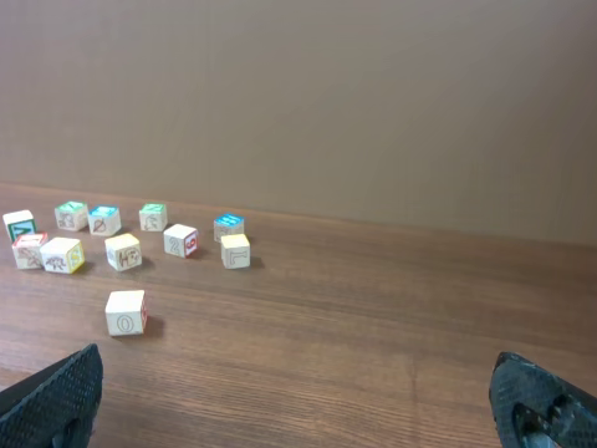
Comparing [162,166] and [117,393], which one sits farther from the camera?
[162,166]

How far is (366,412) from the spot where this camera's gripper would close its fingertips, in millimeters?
247

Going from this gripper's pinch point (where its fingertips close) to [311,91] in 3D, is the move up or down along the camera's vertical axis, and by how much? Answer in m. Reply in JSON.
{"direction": "up", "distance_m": 0.221}

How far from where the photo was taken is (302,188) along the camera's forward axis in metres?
0.63

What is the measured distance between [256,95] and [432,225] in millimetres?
330

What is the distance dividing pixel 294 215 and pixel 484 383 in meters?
0.37

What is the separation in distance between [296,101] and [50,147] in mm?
419

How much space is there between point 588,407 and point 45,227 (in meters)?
0.63

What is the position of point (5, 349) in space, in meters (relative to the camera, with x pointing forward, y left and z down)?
(0.346, 0.254, 0.108)

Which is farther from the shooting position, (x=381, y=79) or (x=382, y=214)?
(x=382, y=214)

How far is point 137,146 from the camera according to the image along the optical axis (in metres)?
0.64

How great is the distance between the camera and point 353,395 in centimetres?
32.4

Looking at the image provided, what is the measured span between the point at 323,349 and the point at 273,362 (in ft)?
0.16

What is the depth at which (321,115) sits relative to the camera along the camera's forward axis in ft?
1.90

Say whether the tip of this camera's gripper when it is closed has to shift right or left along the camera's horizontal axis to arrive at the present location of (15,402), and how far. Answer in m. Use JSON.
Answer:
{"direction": "left", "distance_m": 0.047}

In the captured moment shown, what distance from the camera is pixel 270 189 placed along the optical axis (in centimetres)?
63.8

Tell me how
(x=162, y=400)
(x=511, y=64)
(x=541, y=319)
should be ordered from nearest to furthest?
(x=162, y=400) → (x=541, y=319) → (x=511, y=64)

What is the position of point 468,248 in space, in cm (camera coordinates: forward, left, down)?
(57.0, -24.0, 3.4)

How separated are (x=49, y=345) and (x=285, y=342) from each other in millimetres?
209

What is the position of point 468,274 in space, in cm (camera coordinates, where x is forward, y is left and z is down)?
(50.5, -21.3, 6.3)

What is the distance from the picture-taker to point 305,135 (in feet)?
1.95

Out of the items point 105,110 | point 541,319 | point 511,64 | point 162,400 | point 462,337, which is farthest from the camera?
point 105,110

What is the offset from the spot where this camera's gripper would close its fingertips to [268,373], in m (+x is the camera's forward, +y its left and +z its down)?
(0.244, 0.025, 0.091)

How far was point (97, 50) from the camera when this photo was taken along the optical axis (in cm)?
58.3

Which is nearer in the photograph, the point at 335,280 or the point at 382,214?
the point at 335,280

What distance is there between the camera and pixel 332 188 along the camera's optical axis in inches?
24.51

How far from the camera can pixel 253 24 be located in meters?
0.54
